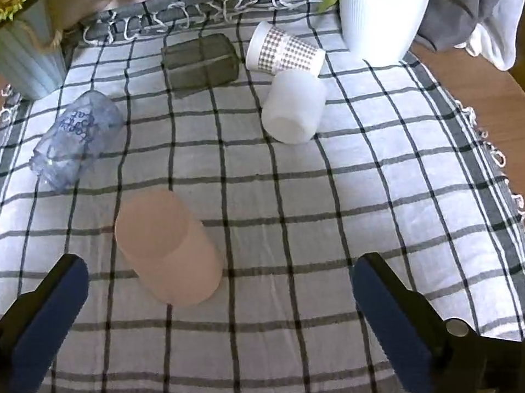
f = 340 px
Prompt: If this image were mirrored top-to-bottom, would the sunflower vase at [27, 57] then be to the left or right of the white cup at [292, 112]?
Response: left

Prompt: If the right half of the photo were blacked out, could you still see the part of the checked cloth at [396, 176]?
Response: no

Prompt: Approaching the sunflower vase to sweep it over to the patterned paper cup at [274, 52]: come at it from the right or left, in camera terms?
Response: left

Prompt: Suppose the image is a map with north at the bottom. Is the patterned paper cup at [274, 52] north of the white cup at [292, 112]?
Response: no

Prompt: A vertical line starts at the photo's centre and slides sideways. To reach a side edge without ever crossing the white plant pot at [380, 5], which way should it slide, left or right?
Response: left

